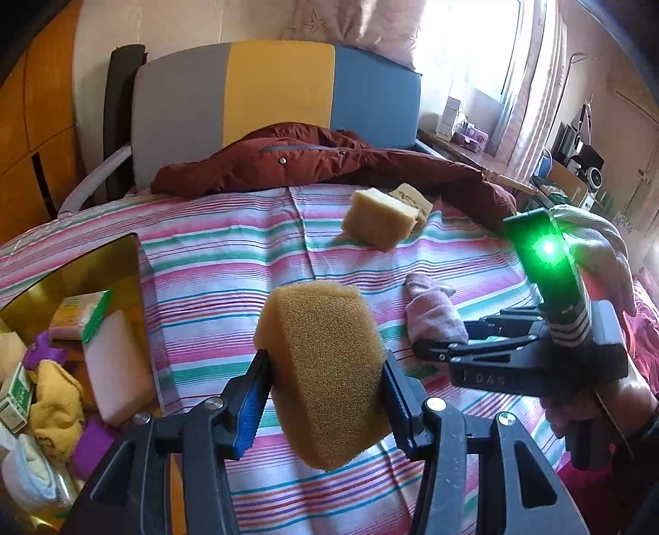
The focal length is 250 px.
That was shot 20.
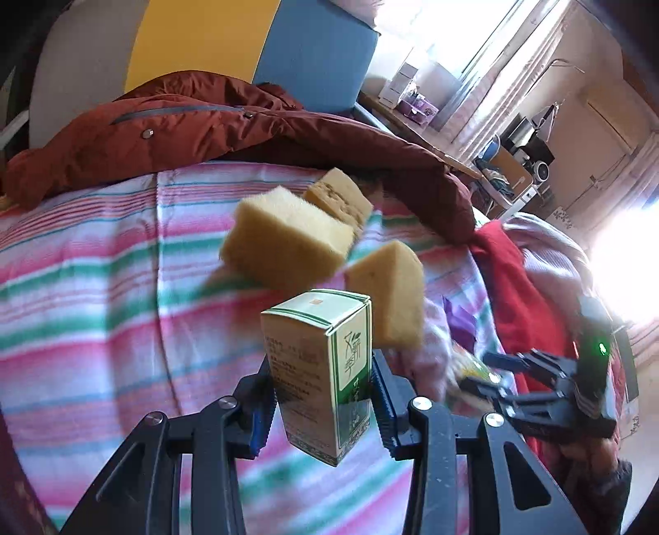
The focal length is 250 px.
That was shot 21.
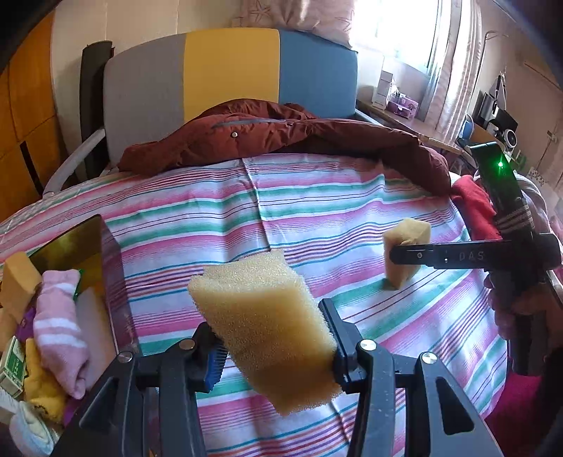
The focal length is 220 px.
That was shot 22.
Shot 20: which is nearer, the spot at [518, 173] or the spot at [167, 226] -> the spot at [167, 226]
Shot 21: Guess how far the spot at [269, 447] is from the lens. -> 12.8 centimeters
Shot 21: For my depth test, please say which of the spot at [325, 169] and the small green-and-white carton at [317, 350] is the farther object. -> the spot at [325, 169]
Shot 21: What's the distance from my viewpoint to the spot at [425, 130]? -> 92.5 centimeters
